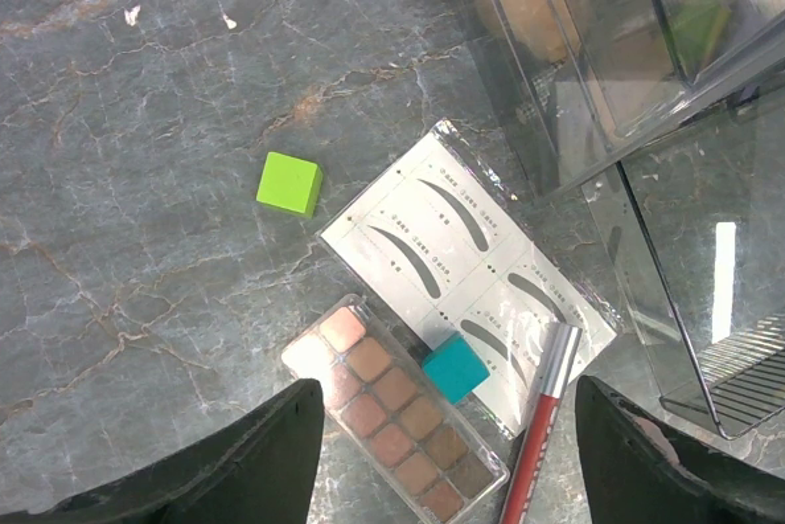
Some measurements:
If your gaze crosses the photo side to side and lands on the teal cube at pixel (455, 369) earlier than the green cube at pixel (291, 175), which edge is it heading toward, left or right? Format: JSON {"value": "left"}
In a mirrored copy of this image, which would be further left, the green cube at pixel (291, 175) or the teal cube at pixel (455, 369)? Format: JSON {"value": "the teal cube"}
